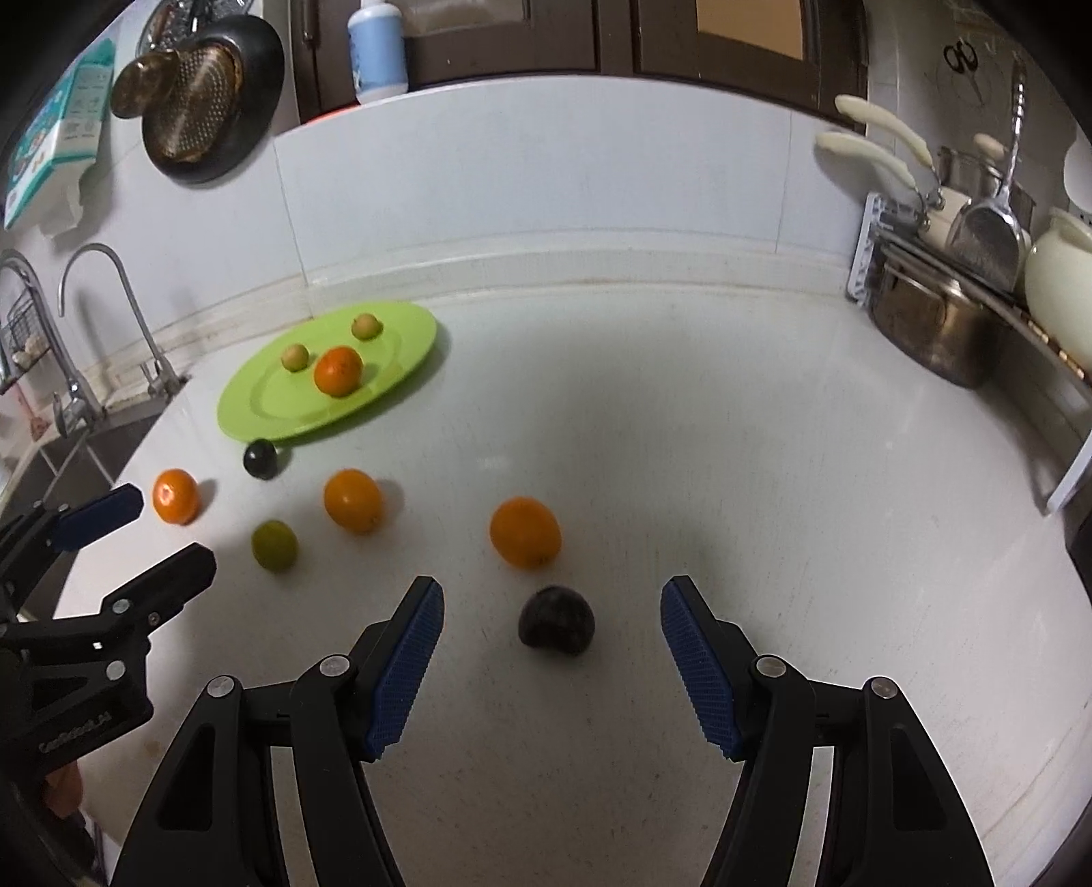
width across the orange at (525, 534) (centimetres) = 3.0
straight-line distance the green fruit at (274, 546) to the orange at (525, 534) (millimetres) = 135
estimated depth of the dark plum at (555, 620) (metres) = 0.153
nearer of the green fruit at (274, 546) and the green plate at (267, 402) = green fruit
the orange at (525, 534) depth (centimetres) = 18.1
